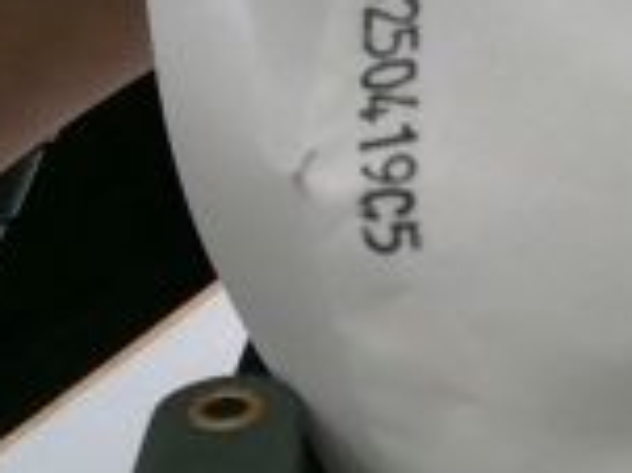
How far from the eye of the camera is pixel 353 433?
79mm

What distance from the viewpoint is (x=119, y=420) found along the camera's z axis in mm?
409

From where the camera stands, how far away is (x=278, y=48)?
78 millimetres

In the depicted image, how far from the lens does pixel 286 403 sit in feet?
0.269

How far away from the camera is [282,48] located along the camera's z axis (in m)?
0.078

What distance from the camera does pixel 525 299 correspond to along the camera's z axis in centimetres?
6.9
